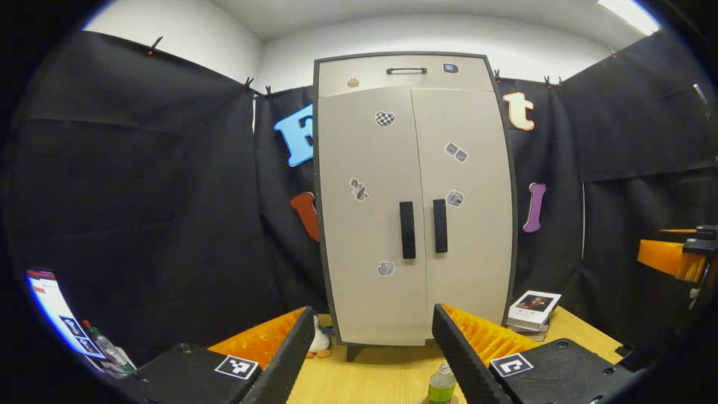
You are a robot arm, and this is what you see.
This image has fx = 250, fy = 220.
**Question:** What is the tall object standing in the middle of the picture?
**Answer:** It is a pale two-door cabinet with dark handles.

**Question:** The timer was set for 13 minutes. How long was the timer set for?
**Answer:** 13 minutes

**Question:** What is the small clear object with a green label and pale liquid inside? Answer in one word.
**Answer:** Bottle

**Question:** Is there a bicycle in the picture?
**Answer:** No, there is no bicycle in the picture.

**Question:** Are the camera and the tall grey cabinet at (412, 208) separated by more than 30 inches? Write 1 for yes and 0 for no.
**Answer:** 0

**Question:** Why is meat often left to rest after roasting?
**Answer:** Resting helps the meat keep more of its juices when it is cut.

